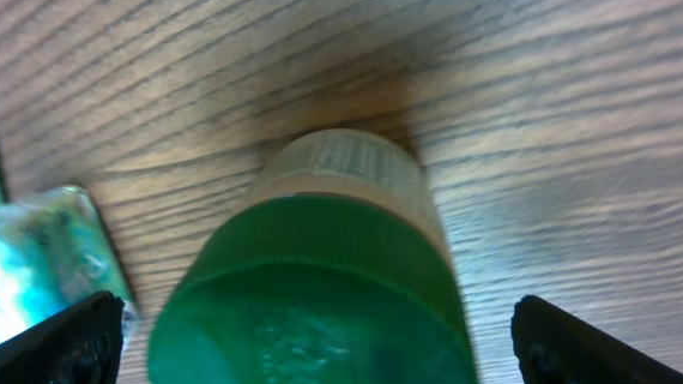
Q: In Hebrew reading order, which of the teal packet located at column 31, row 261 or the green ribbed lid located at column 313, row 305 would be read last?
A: The teal packet.
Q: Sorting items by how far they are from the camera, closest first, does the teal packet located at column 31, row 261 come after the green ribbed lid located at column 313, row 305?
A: Yes.
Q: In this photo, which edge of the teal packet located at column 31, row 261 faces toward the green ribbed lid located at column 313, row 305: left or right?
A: Right.
